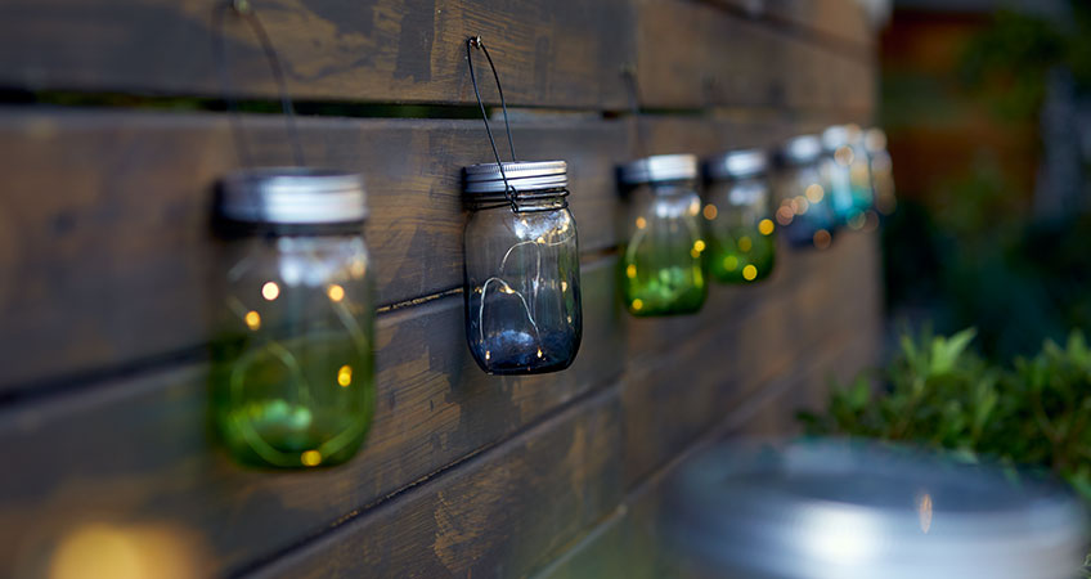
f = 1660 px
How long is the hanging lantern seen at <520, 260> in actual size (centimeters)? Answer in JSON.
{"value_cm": 20.8}

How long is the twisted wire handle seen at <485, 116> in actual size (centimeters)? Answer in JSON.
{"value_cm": 10.9}

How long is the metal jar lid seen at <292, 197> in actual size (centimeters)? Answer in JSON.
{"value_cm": 7.2}

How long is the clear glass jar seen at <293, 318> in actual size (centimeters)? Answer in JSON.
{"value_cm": 14.6}

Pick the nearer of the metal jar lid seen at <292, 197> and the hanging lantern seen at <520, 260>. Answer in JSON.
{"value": "metal jar lid"}

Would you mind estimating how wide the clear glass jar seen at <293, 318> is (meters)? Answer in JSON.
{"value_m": 0.078}

